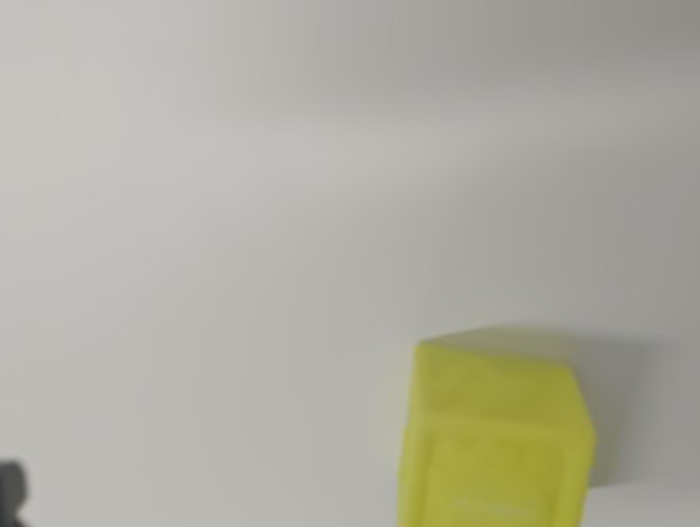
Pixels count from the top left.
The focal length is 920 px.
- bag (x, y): no bag in view
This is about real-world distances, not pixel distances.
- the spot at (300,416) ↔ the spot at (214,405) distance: 3.1 cm
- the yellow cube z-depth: 27.6 cm
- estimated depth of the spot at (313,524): 34.7 cm
